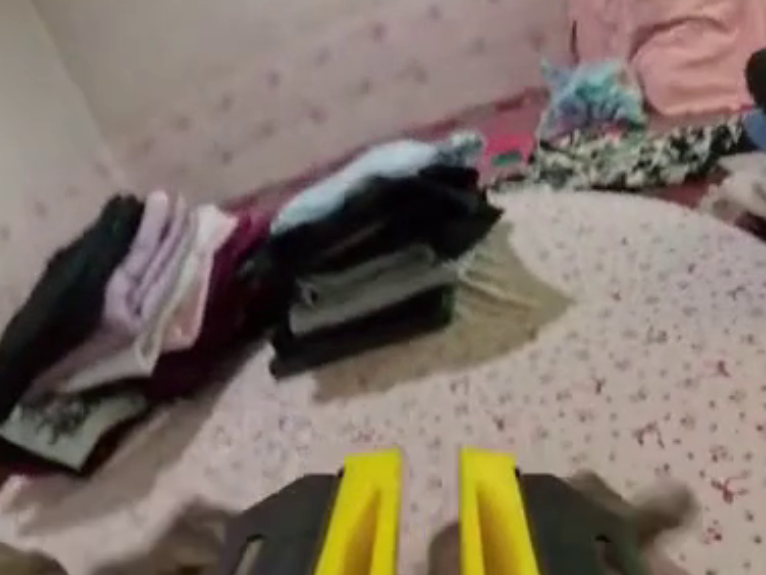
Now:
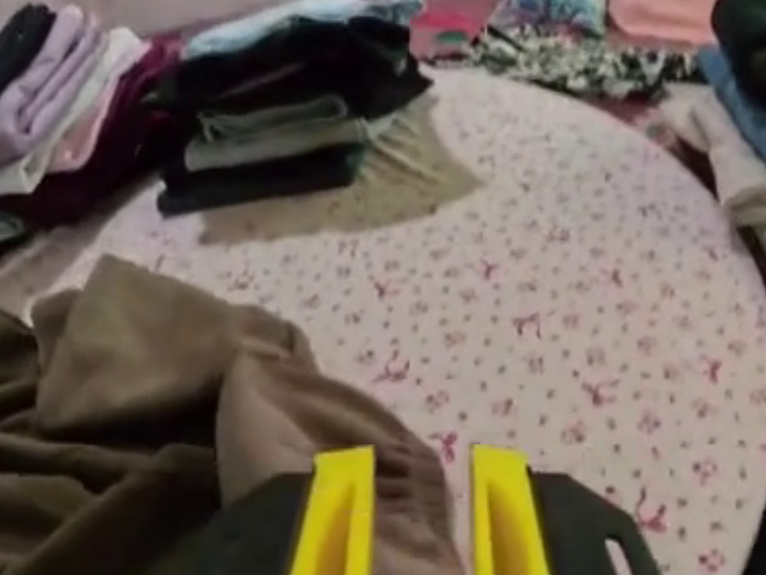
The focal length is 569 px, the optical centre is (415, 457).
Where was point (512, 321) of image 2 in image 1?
[631, 433]
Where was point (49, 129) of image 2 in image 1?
[158, 310]
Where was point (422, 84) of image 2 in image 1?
[495, 214]
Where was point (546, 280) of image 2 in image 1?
[655, 385]
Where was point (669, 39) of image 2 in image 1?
[708, 111]
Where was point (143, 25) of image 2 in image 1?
[221, 197]
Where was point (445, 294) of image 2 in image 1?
[561, 418]
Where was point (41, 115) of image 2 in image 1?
[149, 297]
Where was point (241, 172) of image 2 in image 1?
[345, 329]
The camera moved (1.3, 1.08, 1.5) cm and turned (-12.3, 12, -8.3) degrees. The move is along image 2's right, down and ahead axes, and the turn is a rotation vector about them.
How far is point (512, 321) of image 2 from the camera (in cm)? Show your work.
In image 1: (631, 433)
Lens distortion: too large to triangulate
Estimated depth ≈ 46.6 cm
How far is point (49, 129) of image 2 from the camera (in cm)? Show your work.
In image 1: (158, 310)
Lens distortion: too large to triangulate
Estimated depth ≈ 58.0 cm
